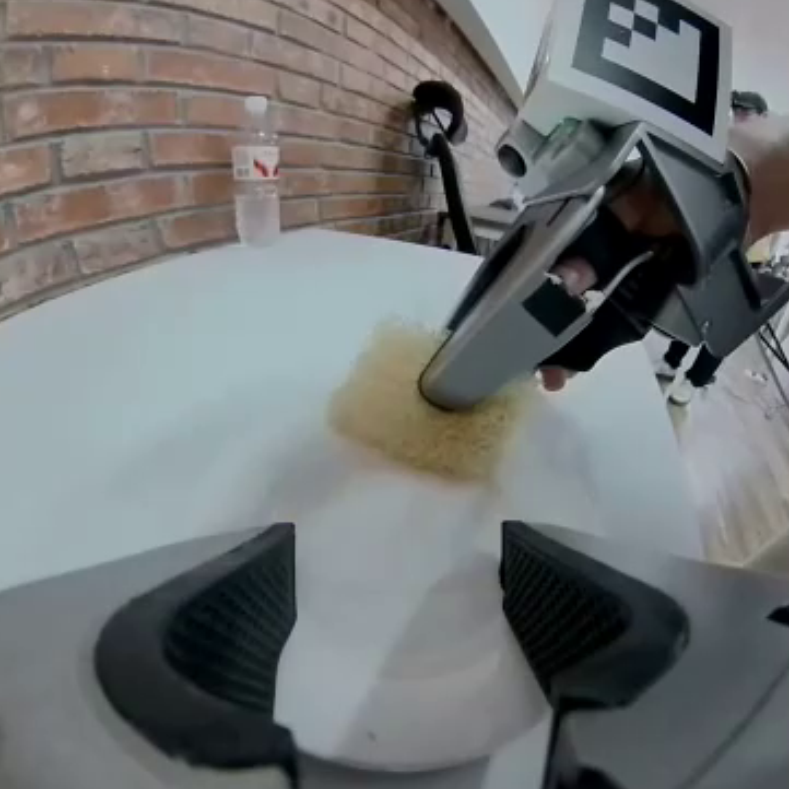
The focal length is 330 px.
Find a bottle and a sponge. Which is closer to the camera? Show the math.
Bottle: at (258, 149), depth ≈ 41.1 cm
Sponge: at (381, 409), depth ≈ 15.5 cm
Depths: 15.5 < 41.1
Closer to the camera: sponge
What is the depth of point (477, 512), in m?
0.129
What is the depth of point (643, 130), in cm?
7.3
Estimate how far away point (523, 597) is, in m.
0.078
